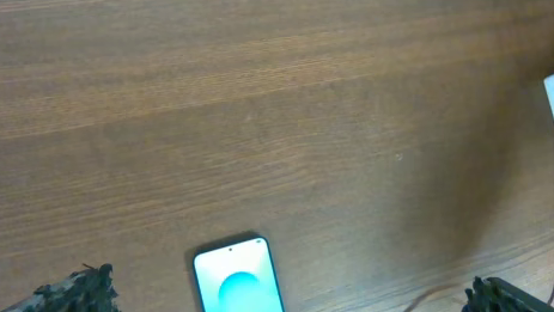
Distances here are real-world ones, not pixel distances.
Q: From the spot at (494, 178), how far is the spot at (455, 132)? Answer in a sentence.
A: The distance of the spot at (494, 178) from the spot at (455, 132) is about 3.2 inches.
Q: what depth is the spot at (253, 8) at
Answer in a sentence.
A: Relative to the camera, the spot at (253, 8) sits at a depth of 17.1 inches.
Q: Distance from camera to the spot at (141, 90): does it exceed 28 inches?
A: No
